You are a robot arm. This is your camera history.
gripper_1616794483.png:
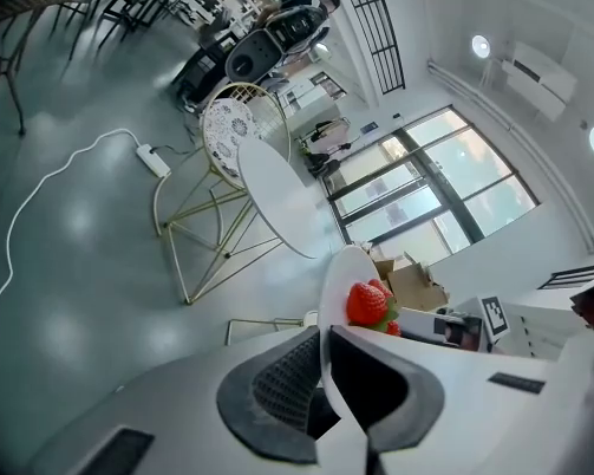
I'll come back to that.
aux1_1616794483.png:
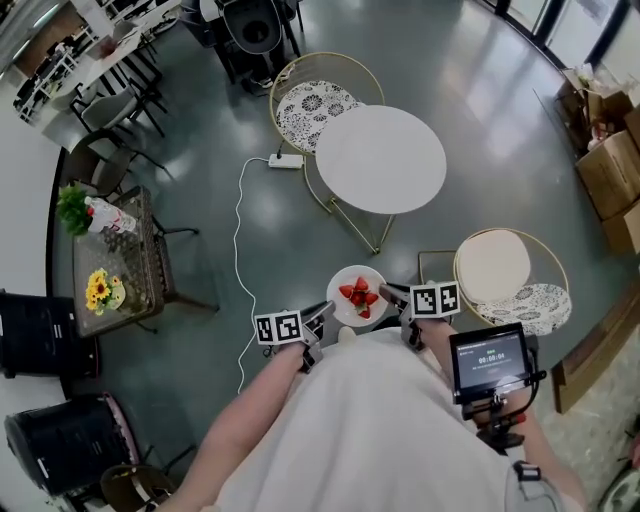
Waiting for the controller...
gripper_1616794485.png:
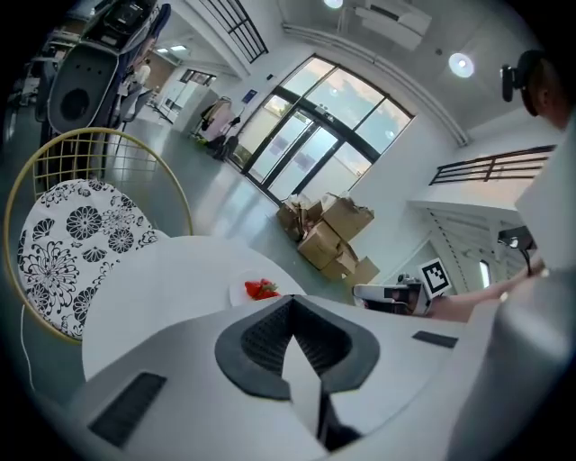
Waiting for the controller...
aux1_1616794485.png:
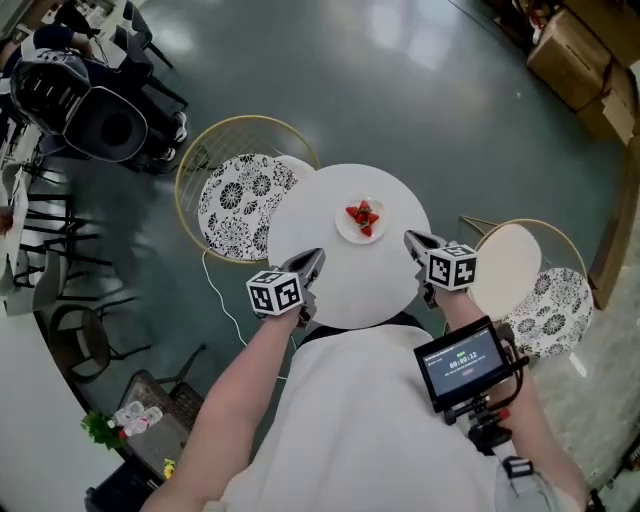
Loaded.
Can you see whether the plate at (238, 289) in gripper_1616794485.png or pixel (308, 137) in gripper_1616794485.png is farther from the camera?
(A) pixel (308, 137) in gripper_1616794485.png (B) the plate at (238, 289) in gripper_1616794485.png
A
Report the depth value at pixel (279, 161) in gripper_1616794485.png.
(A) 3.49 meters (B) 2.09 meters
A
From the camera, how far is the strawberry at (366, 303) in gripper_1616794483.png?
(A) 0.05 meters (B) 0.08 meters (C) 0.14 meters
C
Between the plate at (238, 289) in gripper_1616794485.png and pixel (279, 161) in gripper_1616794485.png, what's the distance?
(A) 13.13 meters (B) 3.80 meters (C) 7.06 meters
B
